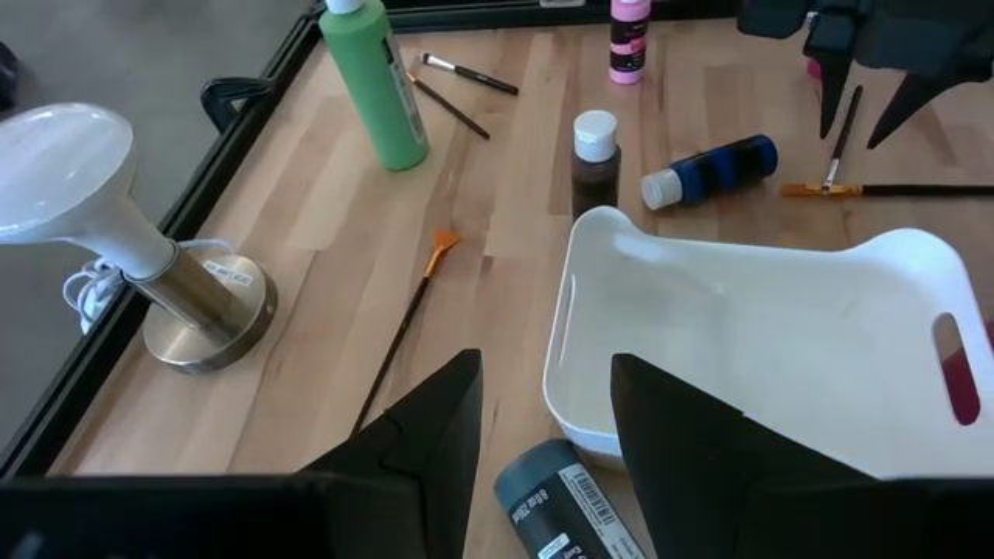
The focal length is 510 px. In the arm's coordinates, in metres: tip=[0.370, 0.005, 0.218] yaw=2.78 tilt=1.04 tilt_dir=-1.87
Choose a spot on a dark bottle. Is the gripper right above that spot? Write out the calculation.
Dark bottle: pixel (545, 500)
Going straight down, the gripper lands at: (565, 543)
Offset right in the image ≈ -0.007 m
Offset up in the image ≈ 0.019 m
Image right, in the arm's axes = (cos(yaw), sin(yaw)) = (cos(2.78), sin(2.78)) = (-0.935, 0.354)
Image up, in the arm's axes = (-sin(yaw), cos(yaw)) = (-0.354, -0.935)
Move = offset right × image right + offset up × image up = -0.007 × (-0.935, 0.354) + 0.019 × (-0.354, -0.935) = (0.000, -0.020) m
Target = tip + move = (0.370, 0.005) + (0.000, -0.020) = (0.370, -0.015) m
Distance to move = √(0.000² + (-0.020)²) = 0.02000 m
Lined up (within 0.02 m)? 0.02000 ≥ 0.02, so no
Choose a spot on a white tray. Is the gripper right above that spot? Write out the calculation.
White tray: pixel (746, 253)
Going straight down, the gripper lands at: (565, 543)
Offset right in the image ≈ 0.120 m
Offset up in the image ≈ 0.148 m
Image right, in the arm's axes = (cos(yaw), sin(yaw)) = (cos(2.78), sin(2.78)) = (-0.935, 0.354)
Image up, in the arm's axes = (-sin(yaw), cos(yaw)) = (-0.354, -0.935)
Move = offset right × image right + offset up × image up = 0.120 × (-0.935, 0.354) + 0.148 × (-0.354, -0.935) = (-0.165, -0.096) m
Target = tip + move = (0.370, 0.005) + (-0.165, -0.096) = (0.205, -0.091) m
Distance to move = √((-0.165)² + (-0.096)²) = 0.191 m
Lined up (within 0.02 m)? 0.191 ≥ 0.02, so no
